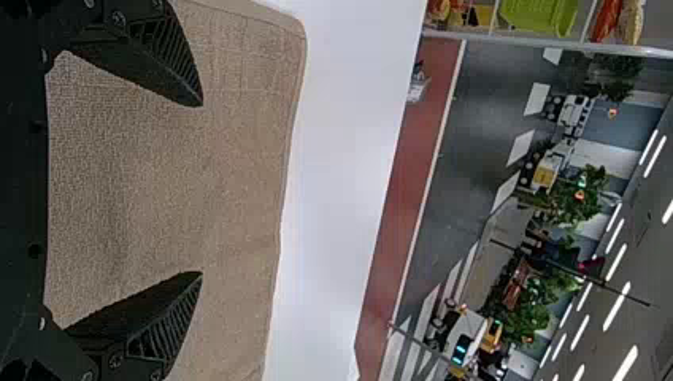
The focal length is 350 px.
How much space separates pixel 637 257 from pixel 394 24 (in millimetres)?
9293

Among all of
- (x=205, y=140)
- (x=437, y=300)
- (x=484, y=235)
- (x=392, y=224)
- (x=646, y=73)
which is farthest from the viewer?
(x=646, y=73)

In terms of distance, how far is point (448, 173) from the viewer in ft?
11.67

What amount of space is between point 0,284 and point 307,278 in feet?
1.27

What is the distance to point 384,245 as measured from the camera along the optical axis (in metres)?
3.10

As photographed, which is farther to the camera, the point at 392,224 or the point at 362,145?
the point at 392,224

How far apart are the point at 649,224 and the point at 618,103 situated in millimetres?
5441

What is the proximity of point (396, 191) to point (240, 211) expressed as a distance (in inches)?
103.27

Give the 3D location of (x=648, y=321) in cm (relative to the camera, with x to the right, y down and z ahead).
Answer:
(477.7, 203.2, 522.6)

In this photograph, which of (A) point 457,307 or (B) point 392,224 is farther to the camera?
(A) point 457,307

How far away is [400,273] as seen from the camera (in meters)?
3.36

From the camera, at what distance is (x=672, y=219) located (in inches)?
244.01

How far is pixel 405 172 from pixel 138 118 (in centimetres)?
273.6

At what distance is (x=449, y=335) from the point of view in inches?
199.33

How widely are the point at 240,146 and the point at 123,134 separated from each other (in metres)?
0.10

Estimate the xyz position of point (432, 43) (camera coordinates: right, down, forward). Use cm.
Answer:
(67.5, -102.5, 241.2)

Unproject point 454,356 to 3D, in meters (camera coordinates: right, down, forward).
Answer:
(1.726, 2.451, 4.997)

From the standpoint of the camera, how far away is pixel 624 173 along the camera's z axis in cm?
1029.0

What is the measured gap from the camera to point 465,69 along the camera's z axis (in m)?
2.99

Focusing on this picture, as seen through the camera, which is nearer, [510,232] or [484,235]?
[484,235]

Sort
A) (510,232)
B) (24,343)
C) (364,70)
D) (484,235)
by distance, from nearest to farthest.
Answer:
(24,343) → (364,70) → (484,235) → (510,232)

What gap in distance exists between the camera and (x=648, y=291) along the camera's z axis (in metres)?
5.75

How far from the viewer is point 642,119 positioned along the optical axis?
10.45m
